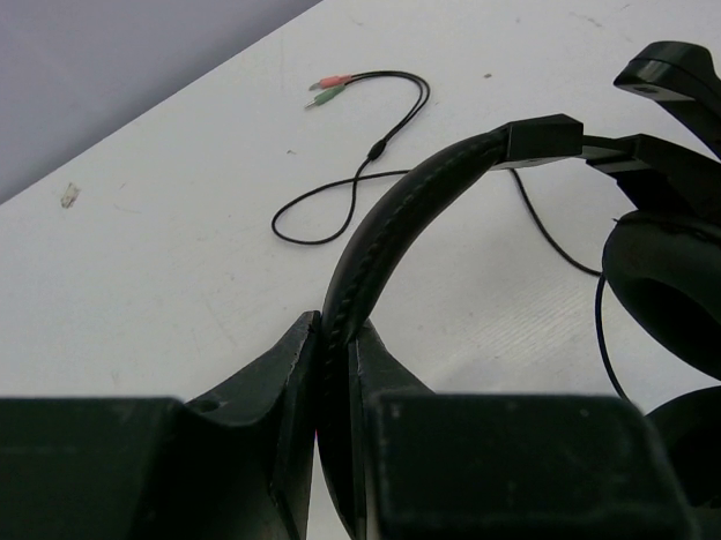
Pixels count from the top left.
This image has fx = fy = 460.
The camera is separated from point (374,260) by 5 in.
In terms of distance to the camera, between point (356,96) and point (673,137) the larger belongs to point (356,96).
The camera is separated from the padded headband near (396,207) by 5 in.
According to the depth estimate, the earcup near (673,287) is 6 in from the camera.
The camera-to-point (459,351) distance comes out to 14 in.
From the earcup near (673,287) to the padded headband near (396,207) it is 4 in.
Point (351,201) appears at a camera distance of 17 in.
